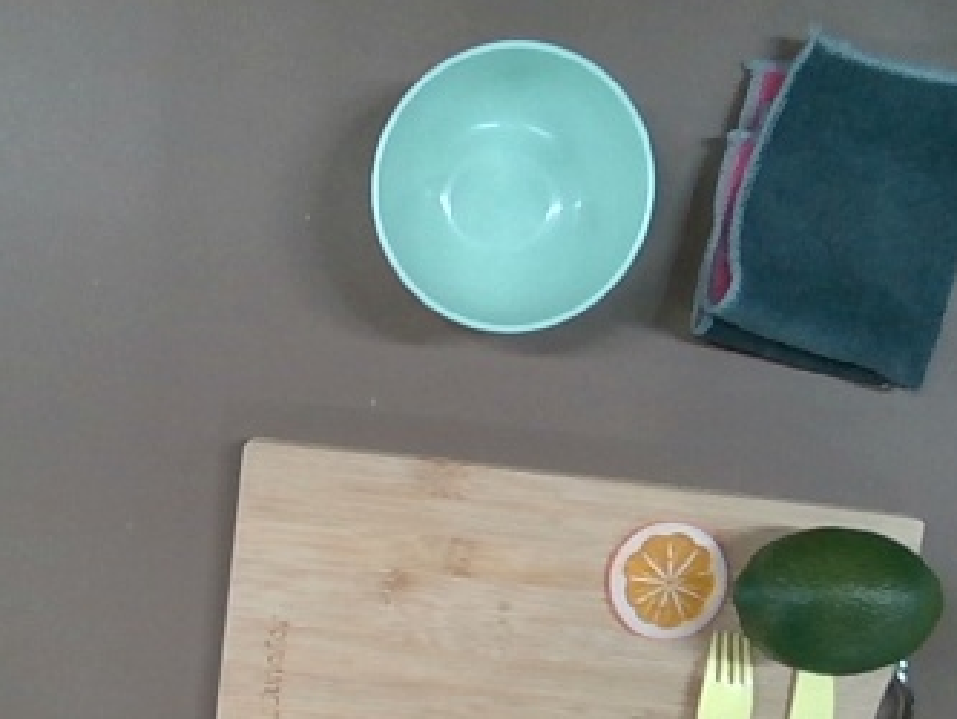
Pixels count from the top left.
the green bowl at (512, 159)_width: 12 cm.
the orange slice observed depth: 53 cm.
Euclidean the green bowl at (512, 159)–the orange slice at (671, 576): 21 cm.
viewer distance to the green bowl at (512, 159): 51 cm.
